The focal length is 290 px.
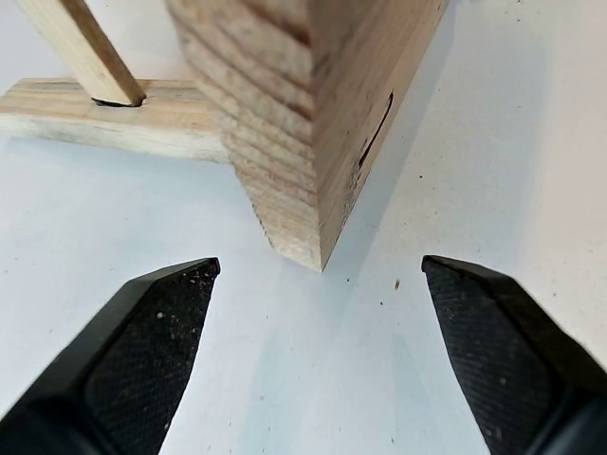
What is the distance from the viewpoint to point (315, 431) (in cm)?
11.0

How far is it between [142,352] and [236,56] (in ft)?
0.219

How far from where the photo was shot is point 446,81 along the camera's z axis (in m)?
0.187

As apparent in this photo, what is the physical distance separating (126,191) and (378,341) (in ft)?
0.537

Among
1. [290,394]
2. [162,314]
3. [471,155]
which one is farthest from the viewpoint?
[471,155]

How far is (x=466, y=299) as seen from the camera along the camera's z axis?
0.074 m

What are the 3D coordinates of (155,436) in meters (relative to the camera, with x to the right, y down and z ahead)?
(-0.035, 0.042, 0.064)

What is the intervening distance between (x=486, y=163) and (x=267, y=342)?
14.7cm

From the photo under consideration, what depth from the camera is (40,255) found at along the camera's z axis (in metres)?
0.157

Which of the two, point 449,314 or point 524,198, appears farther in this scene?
point 524,198

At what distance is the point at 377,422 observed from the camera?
0.354 feet

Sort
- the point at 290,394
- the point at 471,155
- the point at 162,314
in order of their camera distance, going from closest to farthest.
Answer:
the point at 162,314 → the point at 290,394 → the point at 471,155

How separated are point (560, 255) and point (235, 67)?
0.153 m

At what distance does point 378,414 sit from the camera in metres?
0.110

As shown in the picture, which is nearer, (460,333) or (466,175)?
(460,333)

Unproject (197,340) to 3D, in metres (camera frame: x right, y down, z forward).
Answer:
(-0.034, 0.028, 0.086)

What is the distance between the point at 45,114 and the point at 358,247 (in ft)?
0.655

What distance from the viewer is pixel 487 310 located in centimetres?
6.5

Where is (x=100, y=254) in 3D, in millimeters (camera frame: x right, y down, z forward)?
(-112, 5, 153)

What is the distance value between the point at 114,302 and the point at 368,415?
95mm

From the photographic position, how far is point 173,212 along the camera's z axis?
0.521ft

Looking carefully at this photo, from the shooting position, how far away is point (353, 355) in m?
0.119

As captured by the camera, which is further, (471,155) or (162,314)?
(471,155)
